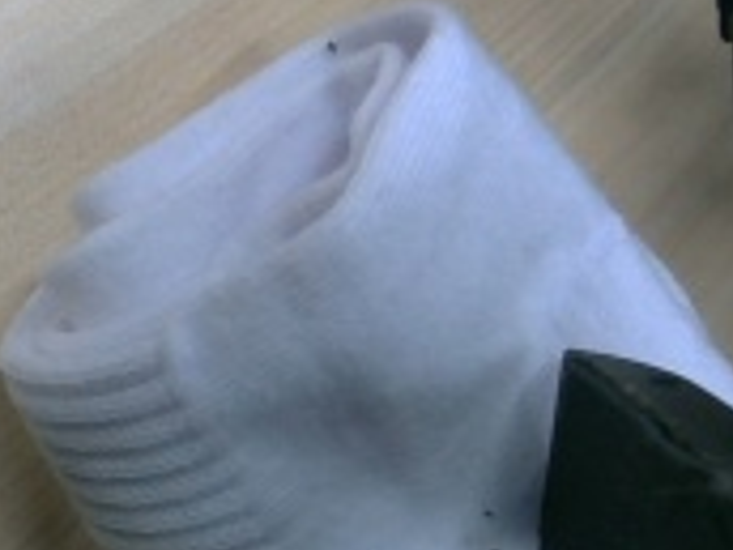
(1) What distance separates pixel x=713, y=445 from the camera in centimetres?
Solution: Around 7.7 cm.
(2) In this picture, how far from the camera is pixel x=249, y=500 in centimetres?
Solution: Close to 9.4 cm.
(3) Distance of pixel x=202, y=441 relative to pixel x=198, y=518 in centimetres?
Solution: Best guess: 0.9 cm.
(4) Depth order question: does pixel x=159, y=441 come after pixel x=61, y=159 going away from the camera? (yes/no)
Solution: no
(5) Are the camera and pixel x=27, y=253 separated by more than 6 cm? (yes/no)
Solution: yes
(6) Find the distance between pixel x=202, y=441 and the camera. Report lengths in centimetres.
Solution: It's about 9.2 cm away.
